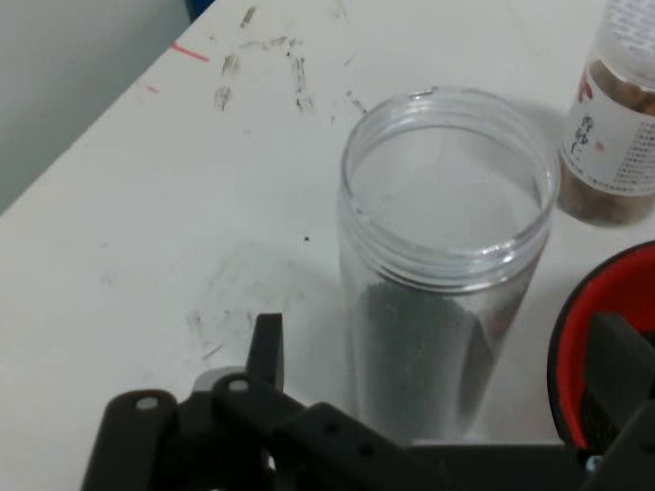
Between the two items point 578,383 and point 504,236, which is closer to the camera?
point 504,236

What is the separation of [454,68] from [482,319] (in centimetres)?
29.5

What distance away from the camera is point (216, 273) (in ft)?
1.268

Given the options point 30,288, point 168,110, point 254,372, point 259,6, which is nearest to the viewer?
point 254,372

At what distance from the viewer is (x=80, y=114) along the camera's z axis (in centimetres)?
63.5

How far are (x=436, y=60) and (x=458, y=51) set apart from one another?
18 mm

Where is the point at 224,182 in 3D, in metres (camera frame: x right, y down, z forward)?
(-0.063, -0.039, 0.423)

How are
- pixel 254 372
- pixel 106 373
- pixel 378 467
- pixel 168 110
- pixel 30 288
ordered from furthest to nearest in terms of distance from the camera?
pixel 168 110, pixel 30 288, pixel 106 373, pixel 254 372, pixel 378 467

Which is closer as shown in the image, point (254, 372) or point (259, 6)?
point (254, 372)

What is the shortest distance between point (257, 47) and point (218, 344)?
231mm

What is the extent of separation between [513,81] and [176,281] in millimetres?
254

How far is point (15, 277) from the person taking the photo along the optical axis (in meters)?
0.392

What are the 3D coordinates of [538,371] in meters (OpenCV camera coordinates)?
(0.106, 0.063, 0.346)

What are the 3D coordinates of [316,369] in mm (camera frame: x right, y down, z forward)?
(-6, 64, 351)

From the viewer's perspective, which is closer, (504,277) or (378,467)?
(378,467)

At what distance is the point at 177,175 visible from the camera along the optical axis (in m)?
0.427

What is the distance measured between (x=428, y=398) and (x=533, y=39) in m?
0.313

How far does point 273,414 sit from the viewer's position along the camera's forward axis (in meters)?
0.127

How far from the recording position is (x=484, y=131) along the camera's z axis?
0.661 ft

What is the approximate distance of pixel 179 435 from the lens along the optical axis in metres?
0.125

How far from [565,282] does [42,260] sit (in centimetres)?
29.3

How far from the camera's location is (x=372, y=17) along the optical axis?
1.640 ft

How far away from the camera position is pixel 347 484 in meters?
0.103
